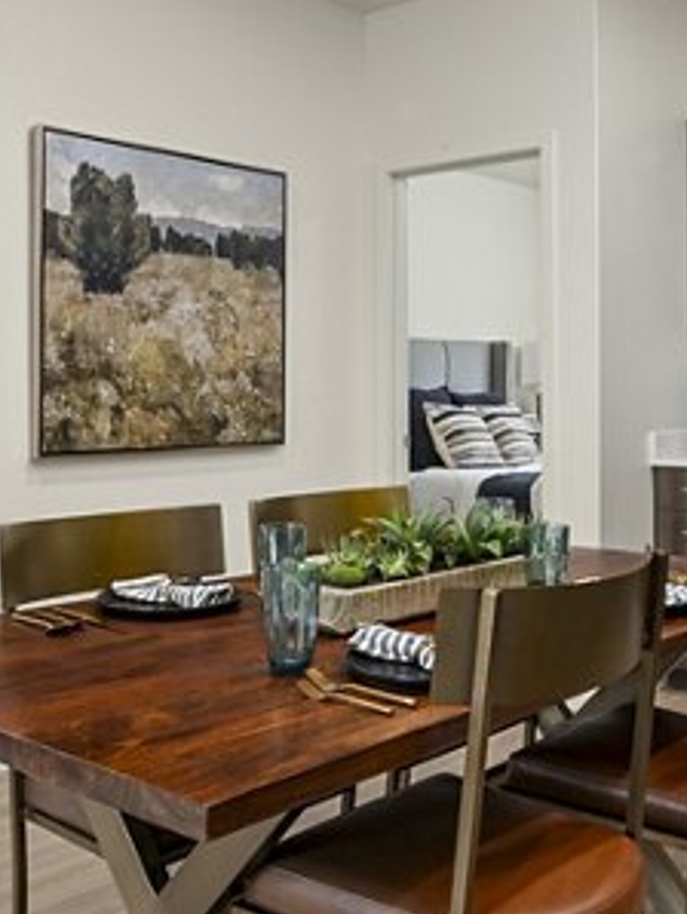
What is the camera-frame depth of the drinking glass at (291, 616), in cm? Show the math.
Edge pixels: (288, 558), (288, 675)
Actual size parallel to the image plane: about 16.8 cm
Apparent size = 675 - 558 = 117 px
Focal length: about 1180 px
Depth = focal length * actual size / apparent size = 1180 * 16.8 / 117 = 169.4 cm
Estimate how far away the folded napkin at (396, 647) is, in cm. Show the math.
Edge pixels: (348, 638), (435, 656)
Actual size parallel to the image plane: about 12.9 cm
Apparent size = sqrt((435 - 348)^2 + (656 - 638)^2) = 89 px
Depth = focal length * actual size / apparent size = 1180 * 12.9 / 89 = 171.0 cm
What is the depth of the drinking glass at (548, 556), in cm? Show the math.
Edge pixels: (547, 520), (547, 585)
Actual size parallel to the image plane: about 11.4 cm
Apparent size = 585 - 520 = 65 px
Depth = focal length * actual size / apparent size = 1180 * 11.4 / 65 = 207.0 cm
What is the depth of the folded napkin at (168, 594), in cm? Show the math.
Edge pixels: (100, 596), (235, 594)
Actual size parallel to the image plane: about 24.8 cm
Apparent size = sqrt((235 - 100)^2 + (596 - 594)^2) = 135 px
Depth = focal length * actual size / apparent size = 1180 * 24.8 / 135 = 216.8 cm
